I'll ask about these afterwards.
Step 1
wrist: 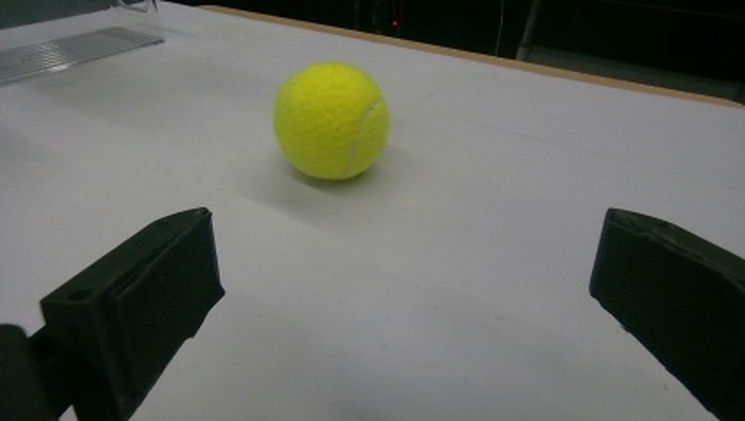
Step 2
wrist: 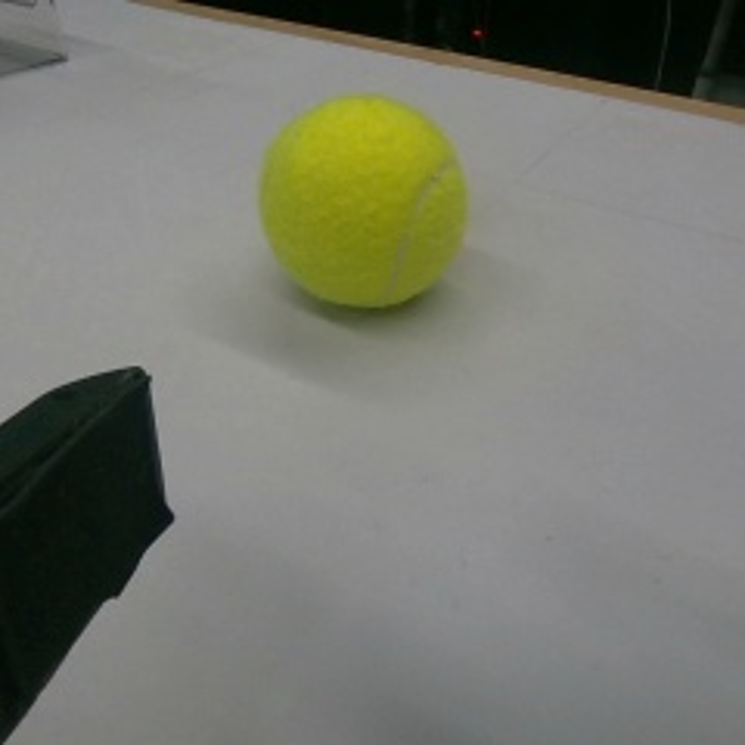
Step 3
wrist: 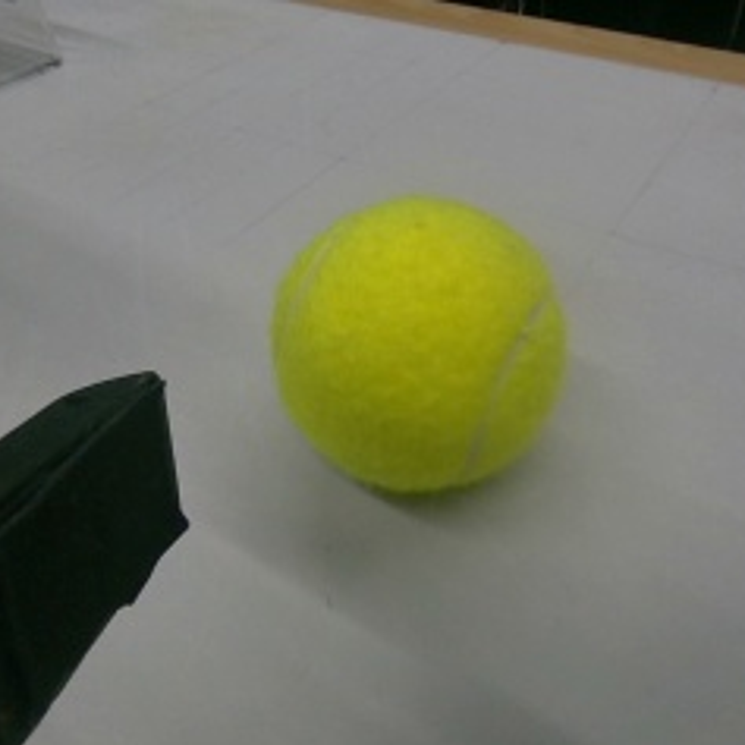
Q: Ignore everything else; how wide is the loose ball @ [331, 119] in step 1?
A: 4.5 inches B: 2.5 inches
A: B
